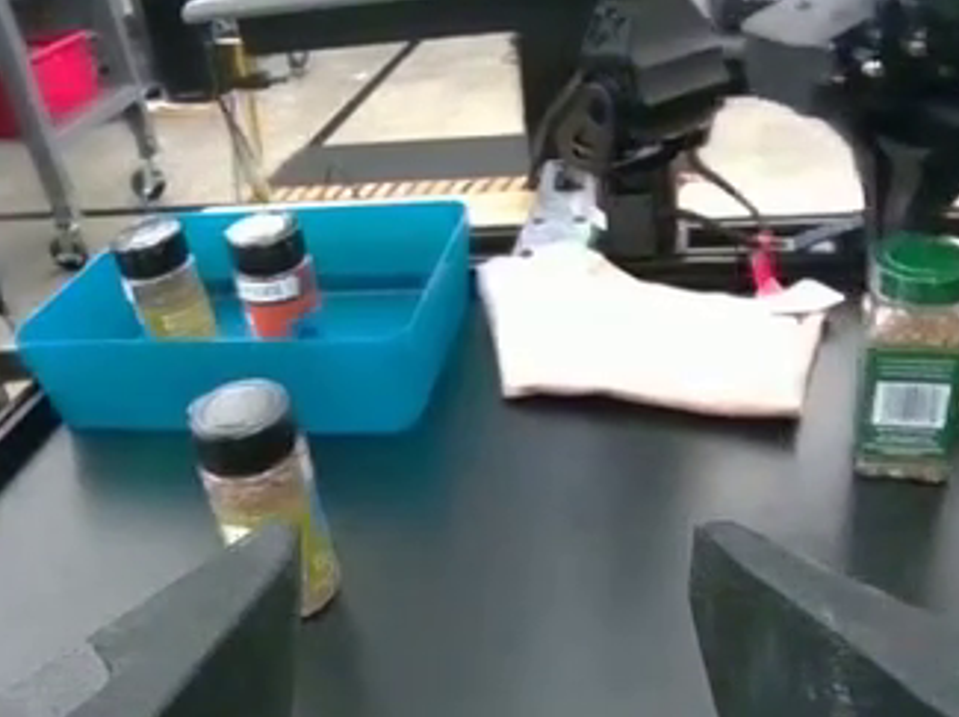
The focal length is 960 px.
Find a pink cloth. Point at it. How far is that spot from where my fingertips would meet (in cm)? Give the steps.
Where the fingertips would meet: pixel (501, 560), depth: about 11.0 cm
Pink cloth: pixel (656, 331), depth: about 55.3 cm
Ahead = object depth - fingertip depth = 55.3 - 11.0 = 44.3 cm
Right of the fingertips: about 13.1 cm
Down from the fingertips: about -5.4 cm
Straight-line distance = sqrt(ahead^2 + right^2 + down^2) = sqrt(44.3^2 + 13.1^2 + (-5.4)^2) = 46.5 cm
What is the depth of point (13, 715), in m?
0.06
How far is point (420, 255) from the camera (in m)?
0.66
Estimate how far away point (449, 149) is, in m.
3.23
